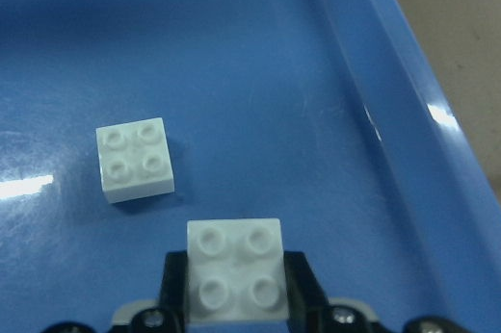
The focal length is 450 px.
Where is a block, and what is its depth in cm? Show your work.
Pixel: (133, 149)
Edges: (128, 123), (140, 197)
Size in pixels = √((140 - 128)² + (197 - 123)²) = 75 px
Real size ≈ 3.5 cm
Depth = focal length × real size / size in pixels = 450 × 3.5 / 75 = 21.0 cm
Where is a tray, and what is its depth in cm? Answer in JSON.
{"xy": [249, 26], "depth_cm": 26.5}
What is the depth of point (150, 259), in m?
0.201
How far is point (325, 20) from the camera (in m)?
0.268
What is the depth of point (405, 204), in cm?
21.7
